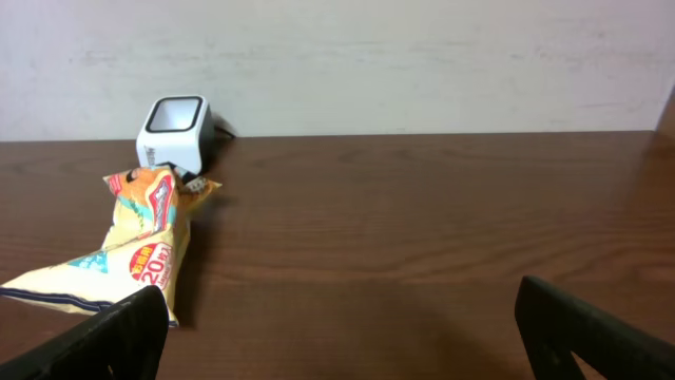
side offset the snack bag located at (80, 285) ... Left by 19 cm
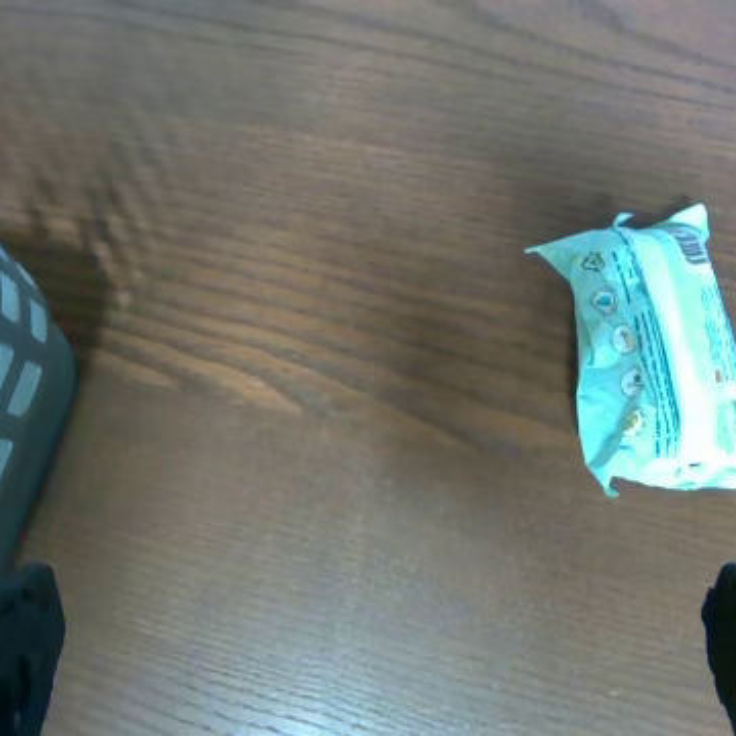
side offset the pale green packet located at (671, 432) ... Right by 11 cm
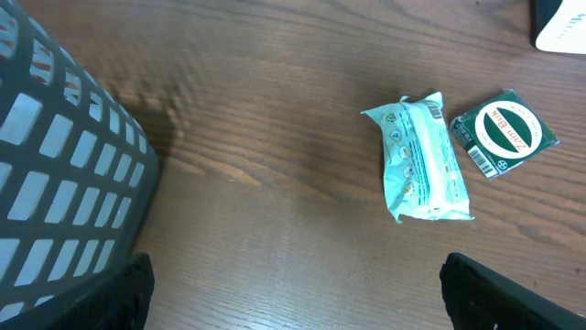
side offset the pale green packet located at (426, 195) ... Right by 11 cm
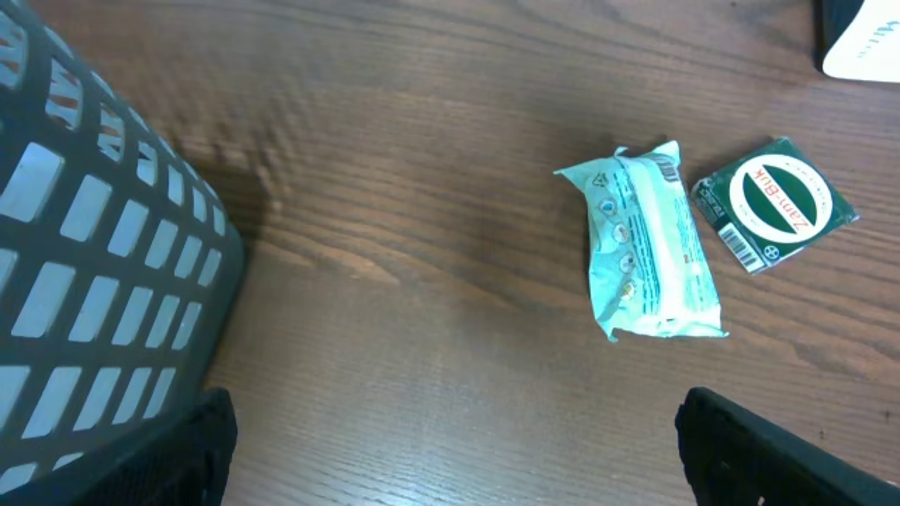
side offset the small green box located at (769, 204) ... Right by 19 cm
